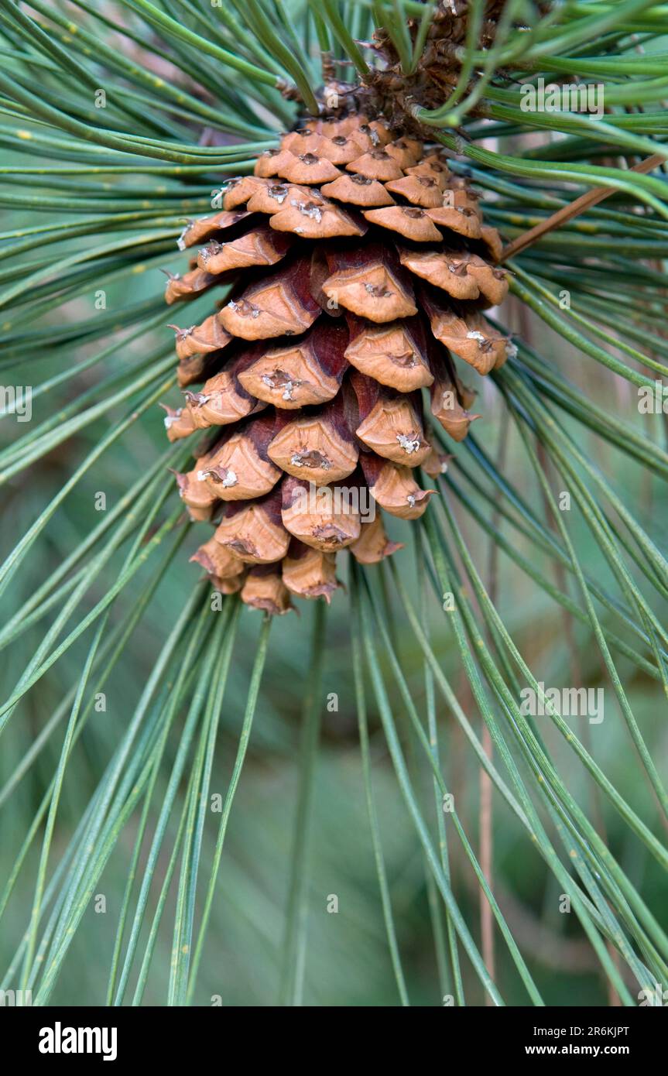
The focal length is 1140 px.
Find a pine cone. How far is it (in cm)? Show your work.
Pixel: (329, 350)
Opposite edges: (261, 604), (385, 126)
Size in pixels = sqrt((385 - 261)^2 + (604 - 126)^2) = 494 px
True size ≈ 9.2 cm
Distance from the camera = focal length * true size / size in pixels = 1140 * 9.2 / 494 = 21.2 cm
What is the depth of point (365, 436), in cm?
20.9
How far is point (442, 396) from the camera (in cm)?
21.6
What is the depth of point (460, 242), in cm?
21.5
